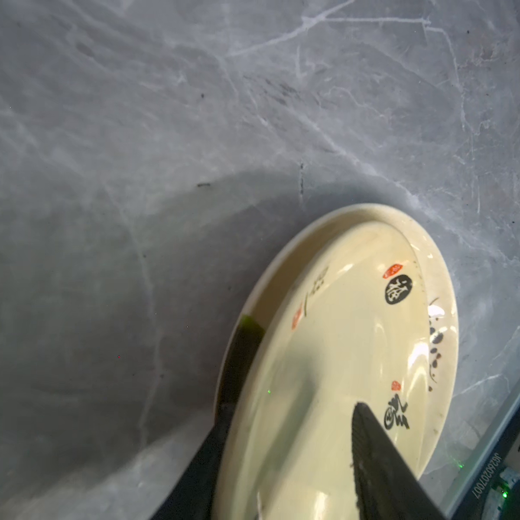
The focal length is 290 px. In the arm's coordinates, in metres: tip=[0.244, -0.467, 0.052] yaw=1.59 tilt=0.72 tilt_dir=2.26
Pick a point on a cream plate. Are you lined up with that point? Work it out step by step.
Cream plate: pixel (364, 292)
Spot straight below the gripper: (276, 406)
Error right in the image: about 0.049 m
Error up in the image: about 0.034 m
Image right, in the arm's axes = (cos(yaw), sin(yaw)) = (cos(1.59), sin(1.59)) = (-0.019, 1.000)
Image up, in the arm's axes = (-sin(yaw), cos(yaw)) = (-1.000, -0.019)
Move = error right * image right + error up * image up = 0.049 * (-0.019, 1.000) + 0.034 * (-1.000, -0.019) = (-0.035, 0.048) m
New position = tip + move = (0.244, -0.467) + (-0.035, 0.048) = (0.209, -0.419) m
Distance to move = sqrt((-0.035)^2 + 0.048^2) = 0.059 m
Lined up (within 0.02 m)? 0.059 >= 0.02, so no
